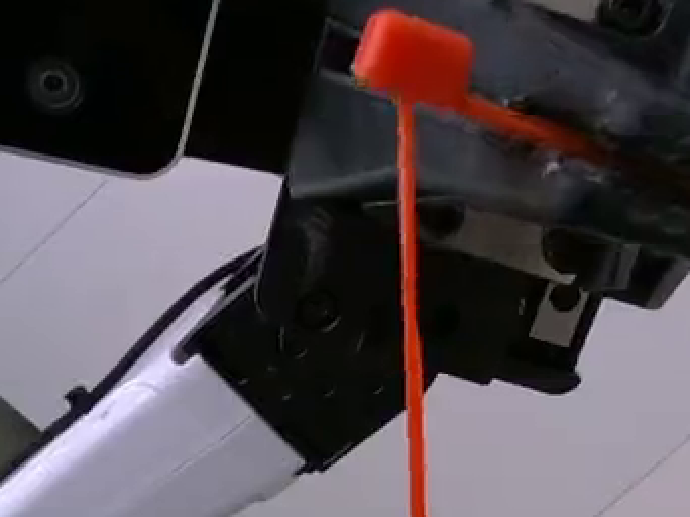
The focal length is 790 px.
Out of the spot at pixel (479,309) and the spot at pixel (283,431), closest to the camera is the spot at pixel (479,309).
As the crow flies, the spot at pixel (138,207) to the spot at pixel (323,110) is 68.1 centimetres.
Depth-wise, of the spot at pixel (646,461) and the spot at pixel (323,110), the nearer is the spot at pixel (323,110).
